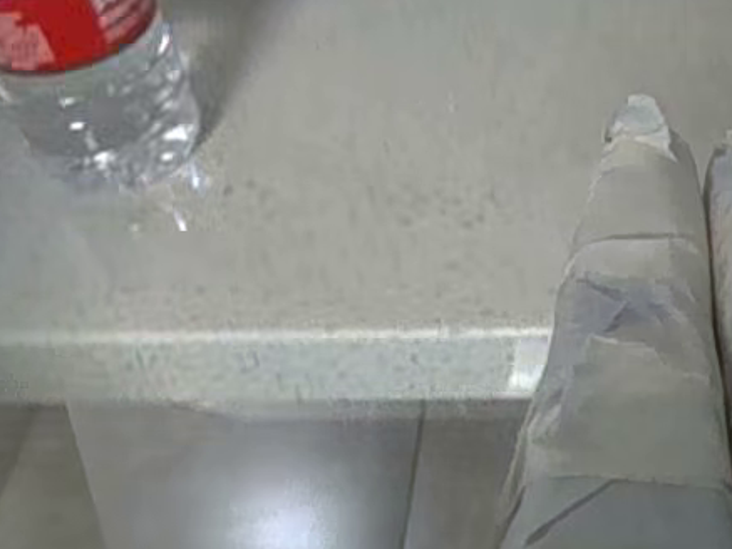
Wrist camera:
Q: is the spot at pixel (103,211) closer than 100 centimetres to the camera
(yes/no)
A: yes
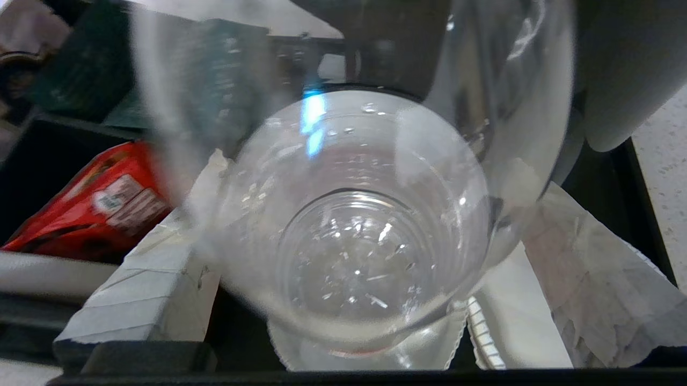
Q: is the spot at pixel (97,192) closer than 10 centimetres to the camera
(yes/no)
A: no
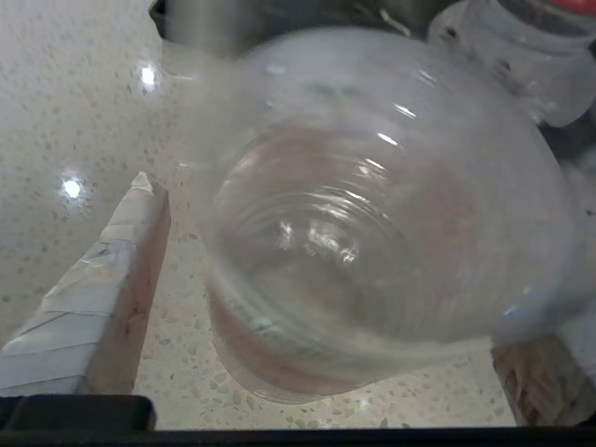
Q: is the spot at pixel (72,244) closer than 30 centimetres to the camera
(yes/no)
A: yes
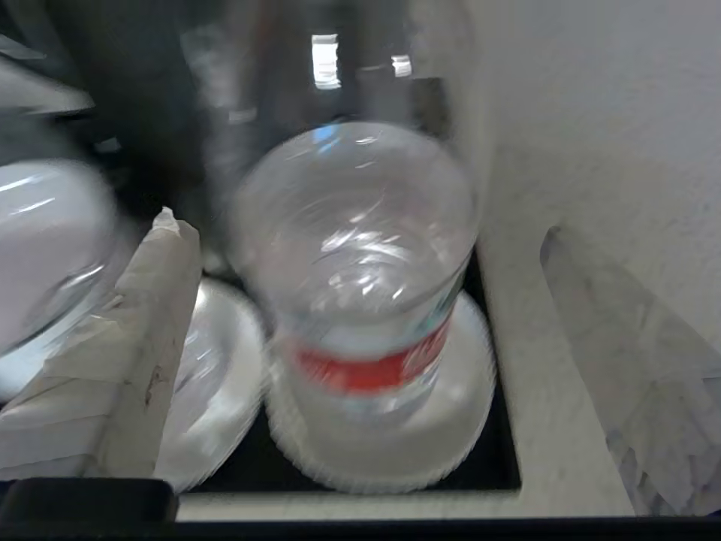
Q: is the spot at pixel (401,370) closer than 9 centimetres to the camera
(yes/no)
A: no
